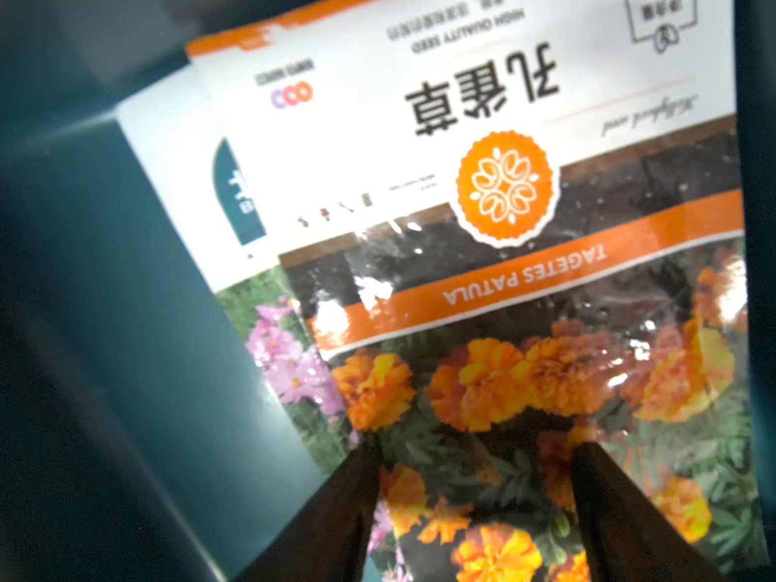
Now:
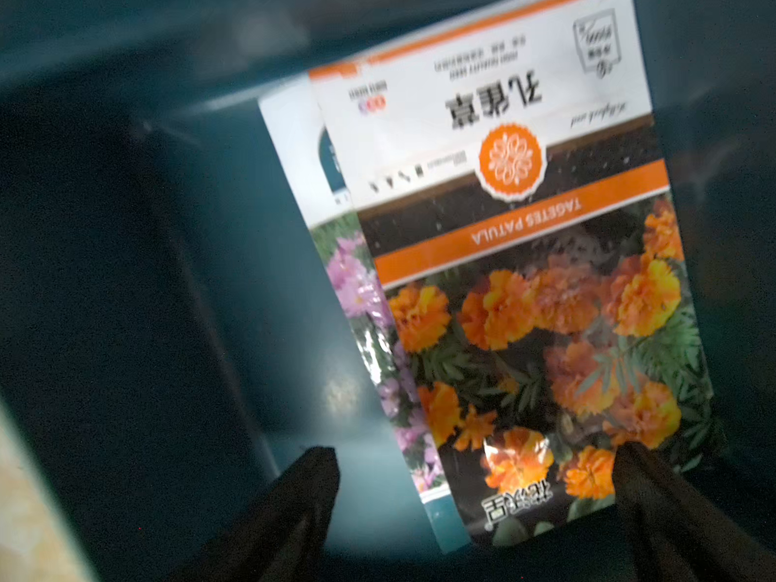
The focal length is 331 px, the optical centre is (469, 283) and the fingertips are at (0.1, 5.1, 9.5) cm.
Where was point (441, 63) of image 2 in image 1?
[398, 27]
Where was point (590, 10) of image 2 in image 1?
out of view
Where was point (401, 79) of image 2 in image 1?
[335, 54]
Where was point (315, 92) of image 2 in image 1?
[202, 77]
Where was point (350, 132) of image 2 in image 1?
[261, 138]
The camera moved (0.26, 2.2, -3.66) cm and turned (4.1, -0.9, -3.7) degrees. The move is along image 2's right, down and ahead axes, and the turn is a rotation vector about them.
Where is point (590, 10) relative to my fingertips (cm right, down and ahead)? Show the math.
In image 1: out of view, so can't triangulate
Estimated depth ≈ 11.2 cm
Right of the camera ≈ 4.1 cm
Down from the camera ≈ -8.6 cm
From the fingertips = (right, down, depth) - fingertips = (4.1, -8.6, 11.2) - (0.1, 5.1, 9.5) = (4.0, -13.7, 1.7) cm
Is that point where the fingertips would close? no
